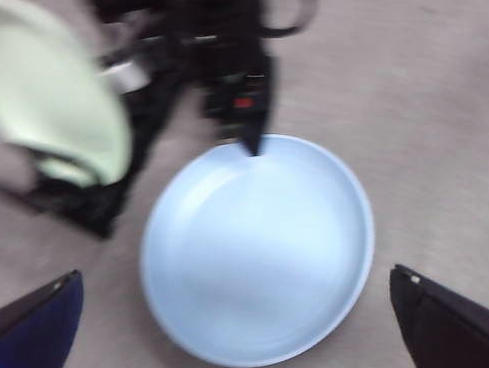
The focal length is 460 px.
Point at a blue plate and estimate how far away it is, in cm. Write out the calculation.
Pixel: (258, 244)
Edges: (142, 278), (372, 227)
Span in the image = sqrt((372 - 142)^2 + (278 - 227)^2) = 236 px
Physical span ≈ 20.5 cm
Distance = focal length * physical span / span in the image = 460 * 20.5 / 236 = 40.0 cm
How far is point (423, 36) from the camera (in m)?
0.432
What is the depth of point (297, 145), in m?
0.413
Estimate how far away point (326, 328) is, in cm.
34.5
